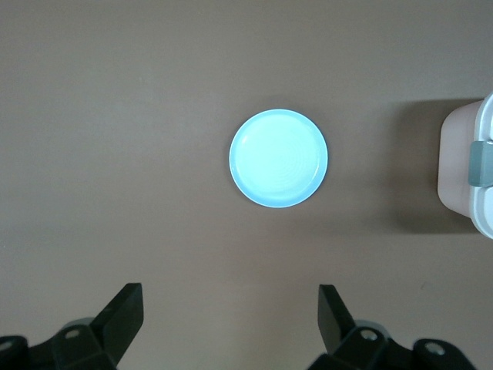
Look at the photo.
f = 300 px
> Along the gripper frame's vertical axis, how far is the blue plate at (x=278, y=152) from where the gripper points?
Up by 9.5 centimeters.
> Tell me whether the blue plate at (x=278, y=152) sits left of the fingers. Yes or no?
No
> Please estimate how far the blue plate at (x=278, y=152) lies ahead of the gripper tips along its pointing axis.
Roughly 41.9 centimeters.
